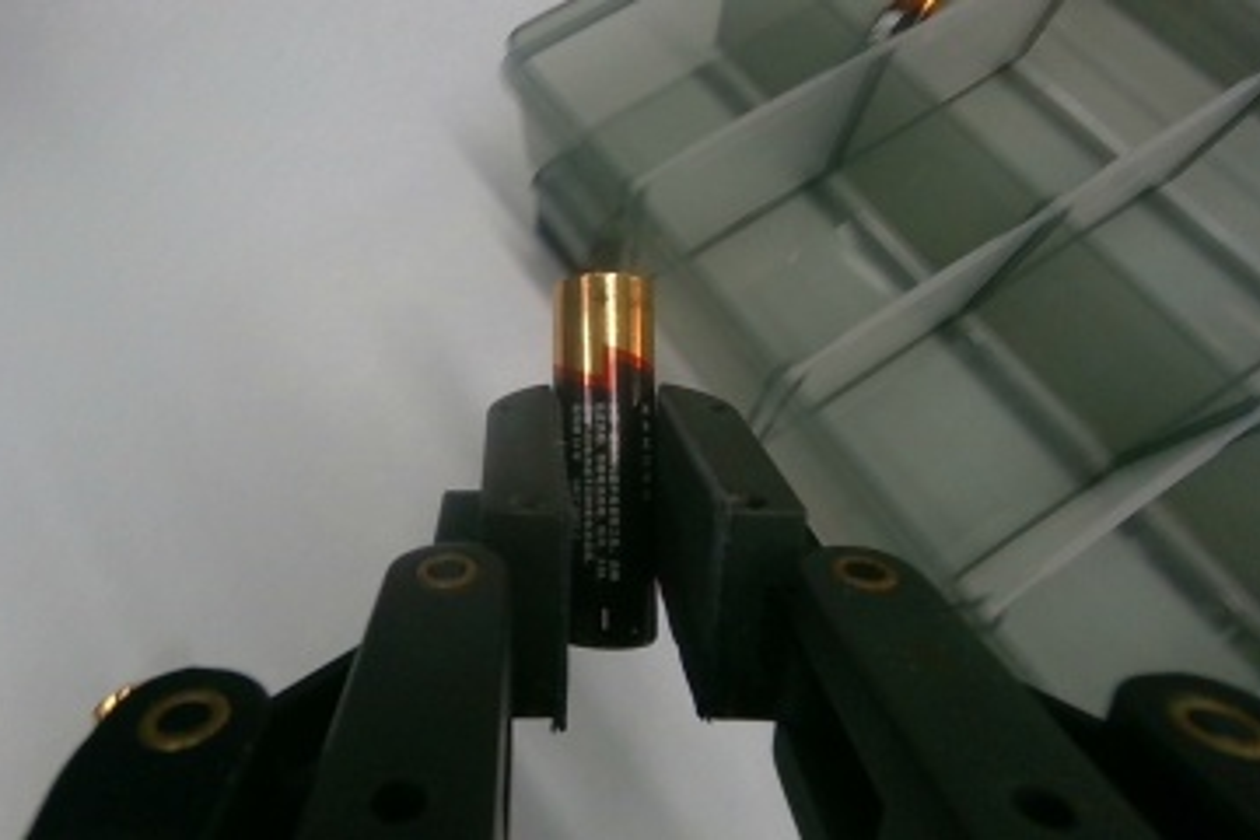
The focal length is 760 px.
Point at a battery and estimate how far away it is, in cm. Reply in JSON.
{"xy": [603, 302], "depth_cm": 10.2}
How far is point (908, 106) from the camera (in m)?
0.165
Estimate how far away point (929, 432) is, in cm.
17.1
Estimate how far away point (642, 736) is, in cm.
15.5
